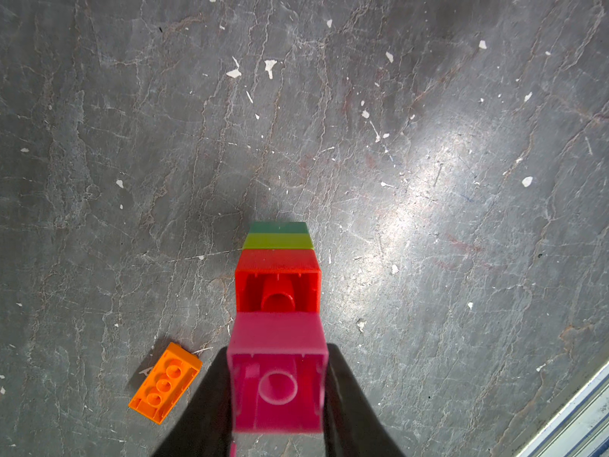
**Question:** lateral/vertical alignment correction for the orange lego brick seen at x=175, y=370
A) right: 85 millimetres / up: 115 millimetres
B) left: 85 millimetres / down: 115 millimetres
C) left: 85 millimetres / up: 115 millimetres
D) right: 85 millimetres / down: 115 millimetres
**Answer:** B

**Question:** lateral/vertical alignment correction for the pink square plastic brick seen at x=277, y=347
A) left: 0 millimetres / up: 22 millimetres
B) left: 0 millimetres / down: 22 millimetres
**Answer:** A

